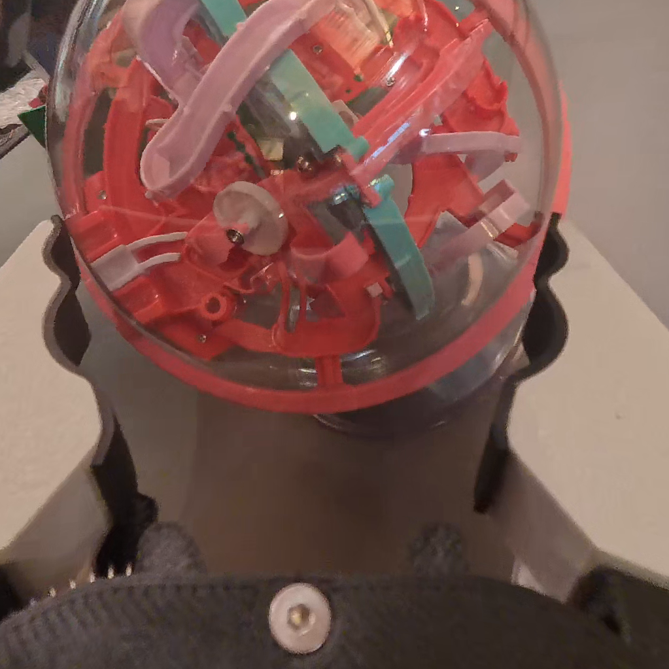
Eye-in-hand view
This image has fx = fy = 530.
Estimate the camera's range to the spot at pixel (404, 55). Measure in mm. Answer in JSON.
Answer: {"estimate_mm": 108}
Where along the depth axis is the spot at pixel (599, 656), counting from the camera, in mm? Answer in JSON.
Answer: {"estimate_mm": 54}
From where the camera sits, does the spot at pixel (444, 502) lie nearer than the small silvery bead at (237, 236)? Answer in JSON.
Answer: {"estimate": false}
